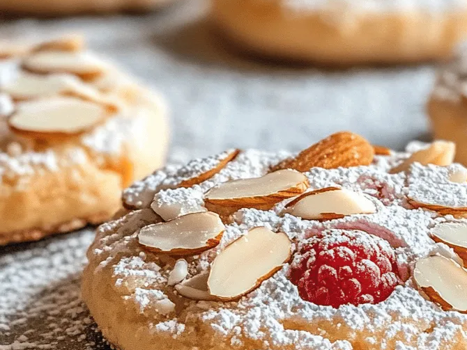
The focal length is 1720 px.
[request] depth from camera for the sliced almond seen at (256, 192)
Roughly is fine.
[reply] 28 cm
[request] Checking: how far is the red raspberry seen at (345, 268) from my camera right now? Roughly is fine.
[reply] 27 cm
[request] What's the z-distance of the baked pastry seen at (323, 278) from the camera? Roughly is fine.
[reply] 27 cm
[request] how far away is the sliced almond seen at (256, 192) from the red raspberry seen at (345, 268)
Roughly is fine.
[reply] 3 cm
